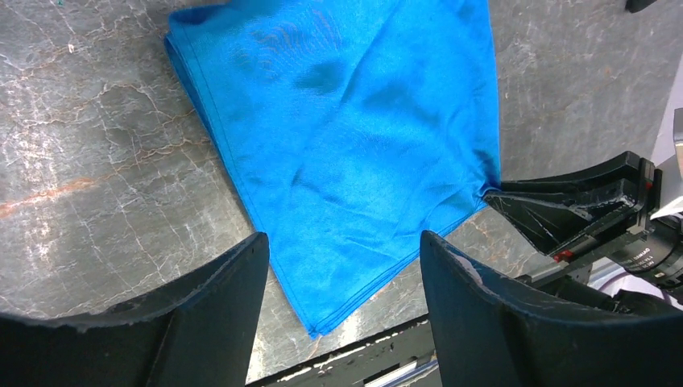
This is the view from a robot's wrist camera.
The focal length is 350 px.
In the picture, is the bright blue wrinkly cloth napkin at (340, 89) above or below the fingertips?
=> above
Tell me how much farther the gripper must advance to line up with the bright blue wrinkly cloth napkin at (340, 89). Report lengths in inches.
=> 4.9
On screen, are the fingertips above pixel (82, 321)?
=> yes
